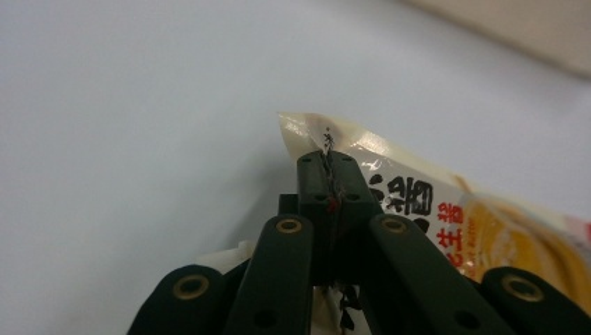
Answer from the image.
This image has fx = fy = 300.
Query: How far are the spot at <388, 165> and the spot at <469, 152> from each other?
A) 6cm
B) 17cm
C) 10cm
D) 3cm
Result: A
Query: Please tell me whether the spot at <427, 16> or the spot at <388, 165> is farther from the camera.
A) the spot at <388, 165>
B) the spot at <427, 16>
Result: B
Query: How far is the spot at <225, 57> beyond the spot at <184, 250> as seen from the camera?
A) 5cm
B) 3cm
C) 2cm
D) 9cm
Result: A
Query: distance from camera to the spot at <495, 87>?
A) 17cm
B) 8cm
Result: A
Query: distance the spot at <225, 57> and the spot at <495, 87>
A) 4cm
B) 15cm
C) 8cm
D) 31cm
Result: B
